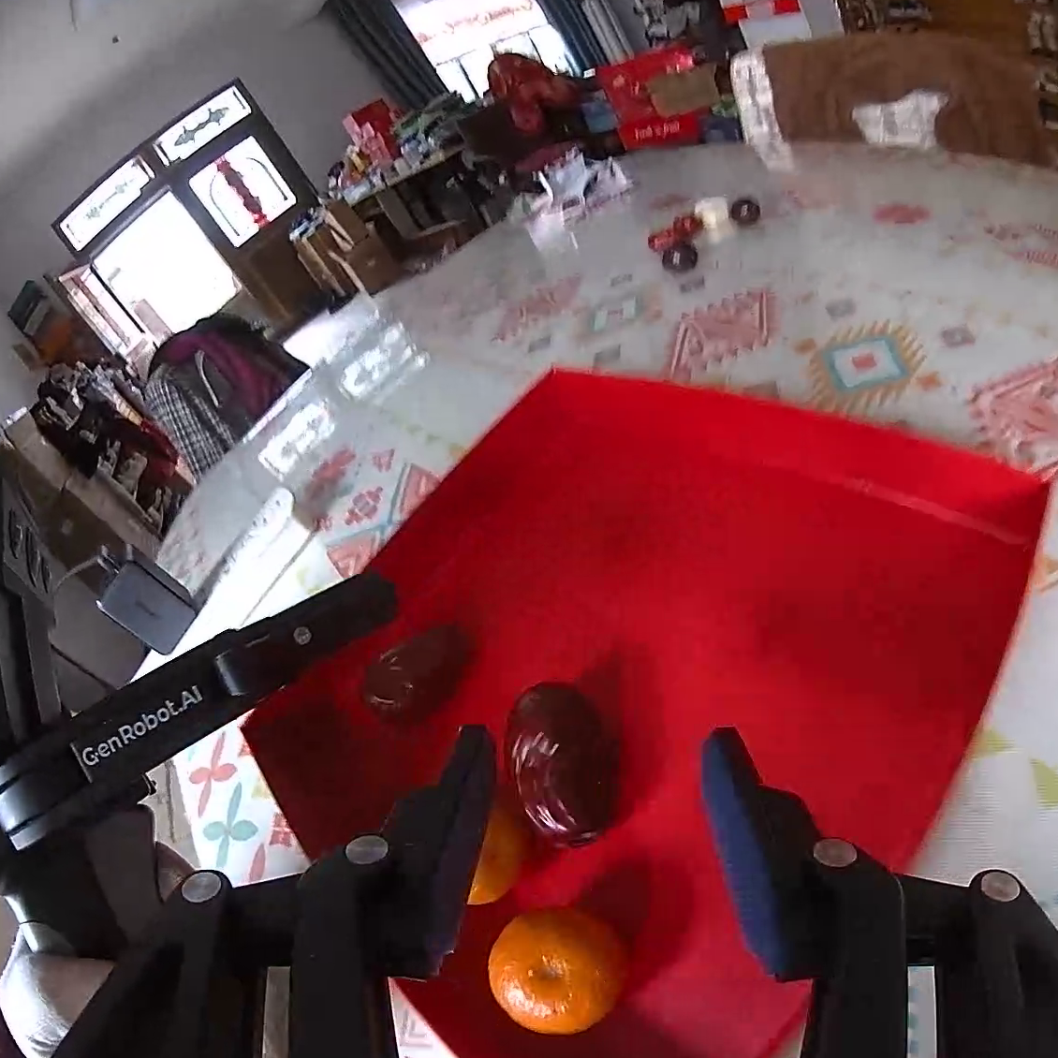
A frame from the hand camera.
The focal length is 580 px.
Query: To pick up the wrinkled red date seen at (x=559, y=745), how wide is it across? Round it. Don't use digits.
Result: Three centimetres.
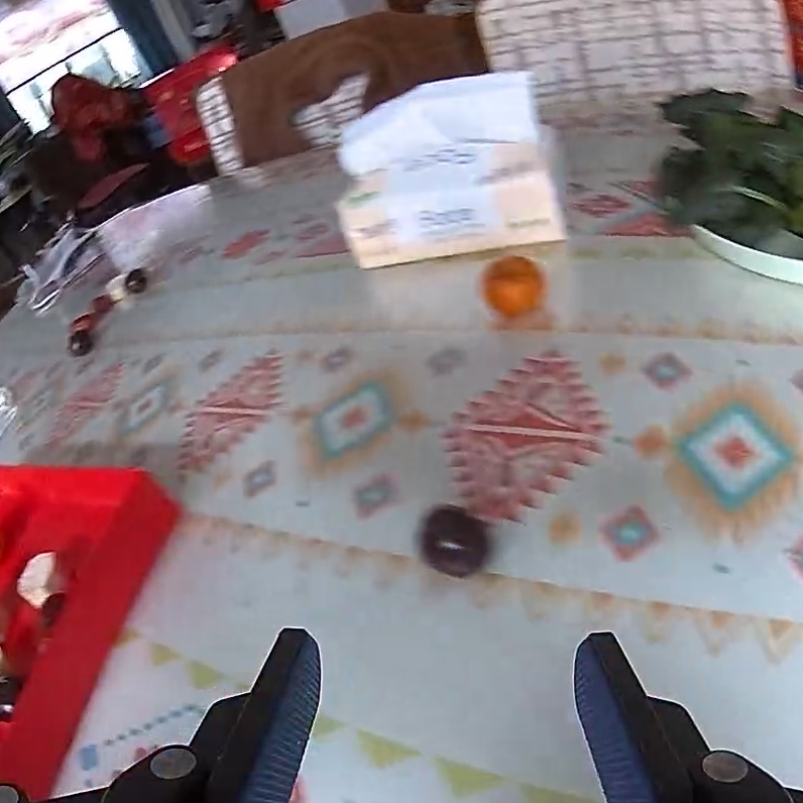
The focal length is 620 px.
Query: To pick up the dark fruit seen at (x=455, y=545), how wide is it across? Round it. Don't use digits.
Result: Three centimetres.
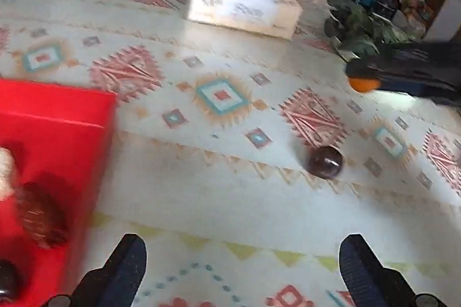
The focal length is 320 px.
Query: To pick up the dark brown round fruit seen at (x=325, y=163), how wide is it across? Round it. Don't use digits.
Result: Three centimetres.
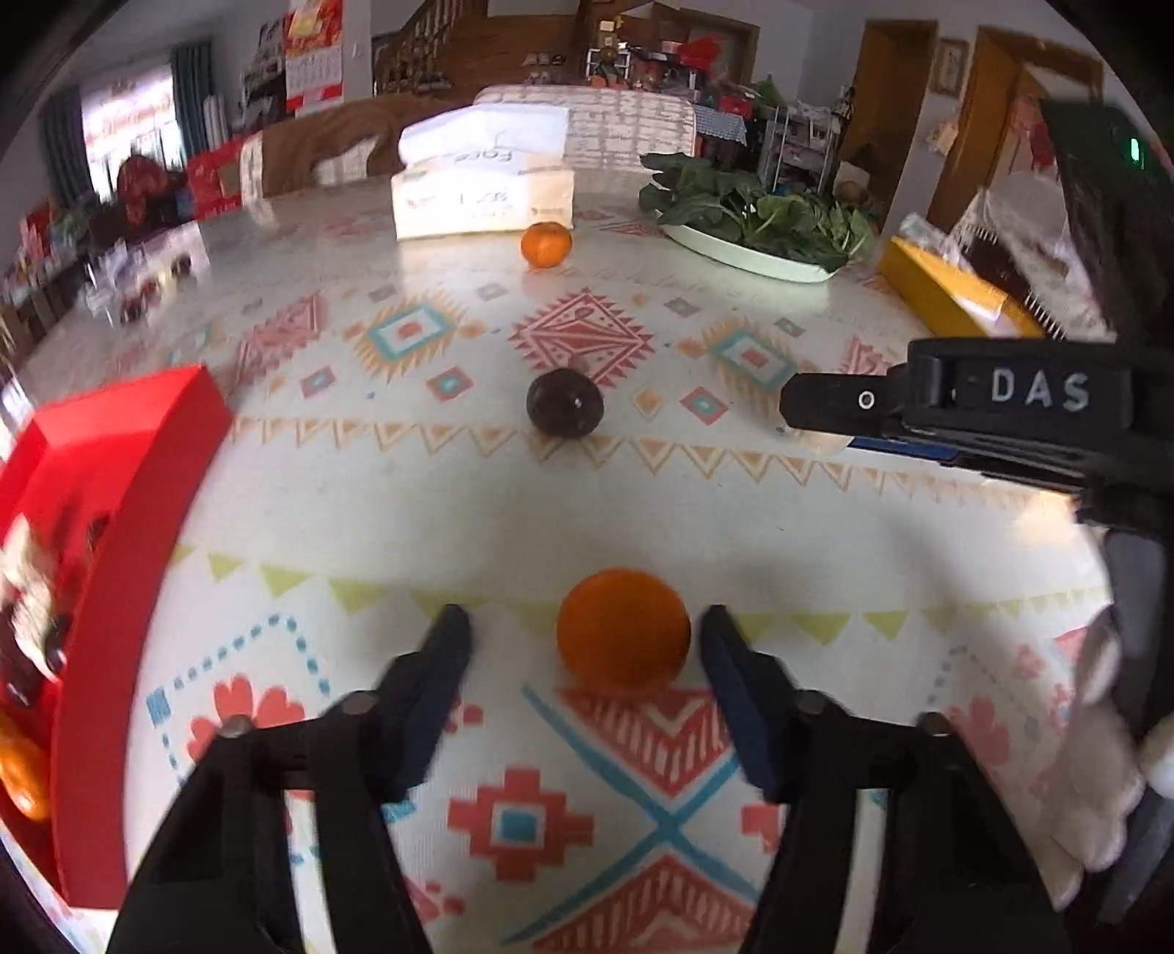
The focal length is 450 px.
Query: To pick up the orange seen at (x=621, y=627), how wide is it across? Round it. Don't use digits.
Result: Three centimetres.
